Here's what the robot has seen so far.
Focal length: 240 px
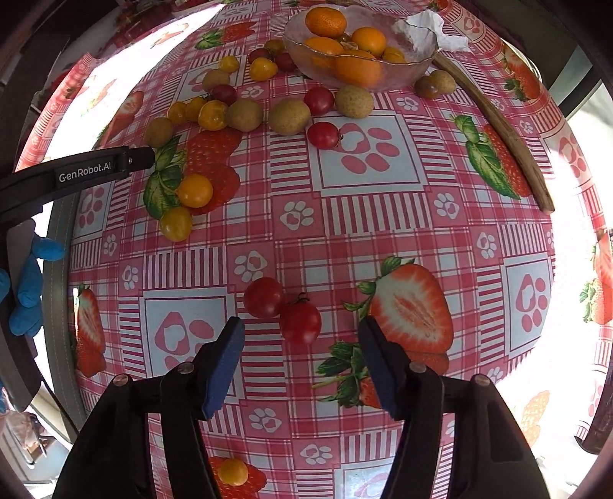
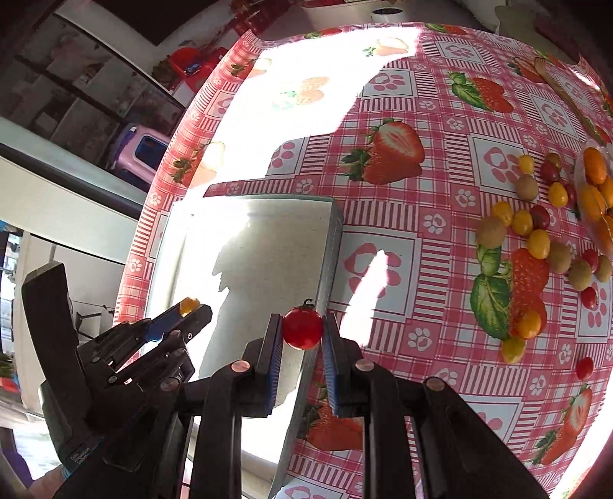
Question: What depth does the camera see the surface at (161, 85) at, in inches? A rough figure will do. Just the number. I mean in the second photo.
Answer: 50

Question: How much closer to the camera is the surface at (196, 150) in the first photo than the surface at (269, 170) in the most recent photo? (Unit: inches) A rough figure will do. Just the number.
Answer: 4

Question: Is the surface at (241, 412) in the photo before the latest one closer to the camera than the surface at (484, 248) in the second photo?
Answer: yes

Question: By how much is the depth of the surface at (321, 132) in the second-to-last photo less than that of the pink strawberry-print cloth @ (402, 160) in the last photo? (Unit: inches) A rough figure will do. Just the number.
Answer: 2

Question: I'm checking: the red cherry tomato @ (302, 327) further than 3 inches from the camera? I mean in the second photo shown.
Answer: yes

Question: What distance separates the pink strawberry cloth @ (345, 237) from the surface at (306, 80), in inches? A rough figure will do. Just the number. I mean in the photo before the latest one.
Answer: 6

